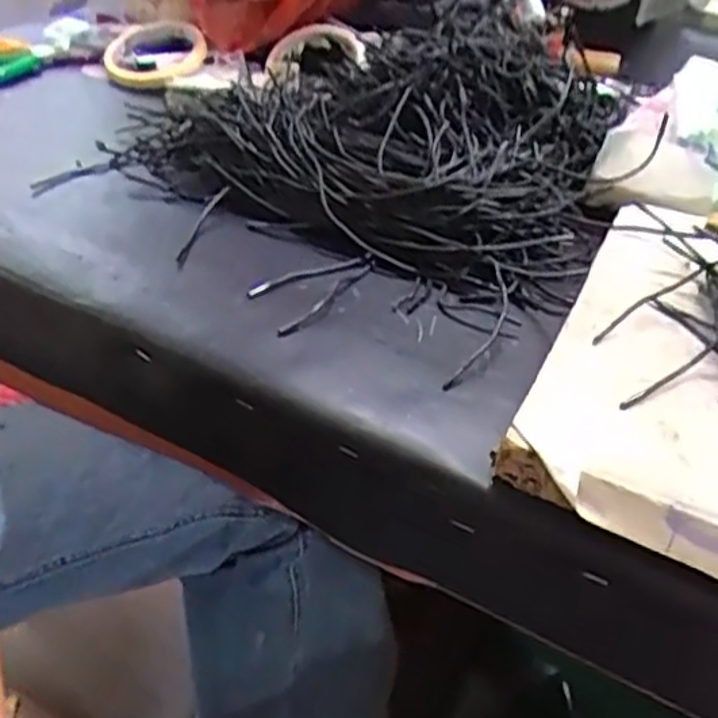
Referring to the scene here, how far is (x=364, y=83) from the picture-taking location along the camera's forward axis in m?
0.656

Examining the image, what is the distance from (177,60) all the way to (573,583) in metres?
0.639

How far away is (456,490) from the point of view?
379 mm

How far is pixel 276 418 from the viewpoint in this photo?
0.421 meters

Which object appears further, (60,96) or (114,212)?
(60,96)

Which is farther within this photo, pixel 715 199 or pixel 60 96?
pixel 60 96

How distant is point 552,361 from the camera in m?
0.424

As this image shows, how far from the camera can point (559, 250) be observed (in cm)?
53.1

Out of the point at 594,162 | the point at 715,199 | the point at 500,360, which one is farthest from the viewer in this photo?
the point at 594,162

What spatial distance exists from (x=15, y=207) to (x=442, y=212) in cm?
29.1

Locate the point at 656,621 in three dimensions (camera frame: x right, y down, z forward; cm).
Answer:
(12.8, 11.3, 35.2)

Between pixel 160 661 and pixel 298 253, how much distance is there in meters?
0.491

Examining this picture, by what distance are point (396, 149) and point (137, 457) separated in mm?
274

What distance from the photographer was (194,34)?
797 millimetres

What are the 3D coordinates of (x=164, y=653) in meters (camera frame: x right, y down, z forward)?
(-0.195, 0.295, 0.814)

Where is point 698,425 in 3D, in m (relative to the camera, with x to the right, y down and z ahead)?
(0.157, 0.031, 0.381)

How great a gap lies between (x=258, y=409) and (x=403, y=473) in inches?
3.42

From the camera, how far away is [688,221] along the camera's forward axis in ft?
1.754

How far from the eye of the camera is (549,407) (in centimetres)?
38.9

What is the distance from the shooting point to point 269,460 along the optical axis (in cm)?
43.3

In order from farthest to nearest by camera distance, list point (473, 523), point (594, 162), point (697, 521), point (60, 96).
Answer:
point (60, 96), point (594, 162), point (473, 523), point (697, 521)

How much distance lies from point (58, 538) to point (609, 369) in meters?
0.329

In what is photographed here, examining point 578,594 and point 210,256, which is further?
point 210,256
